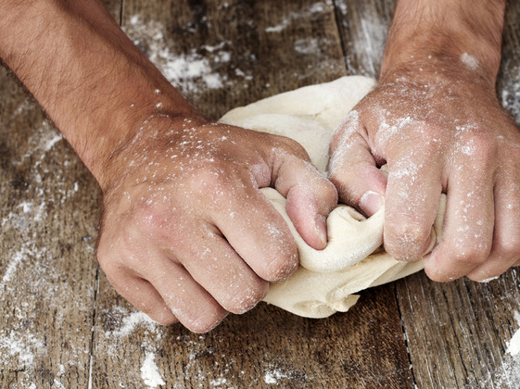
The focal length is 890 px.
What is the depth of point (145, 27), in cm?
79.7
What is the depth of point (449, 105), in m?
0.613
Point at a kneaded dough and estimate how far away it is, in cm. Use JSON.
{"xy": [344, 222], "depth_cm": 57.2}
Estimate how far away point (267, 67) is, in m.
0.769
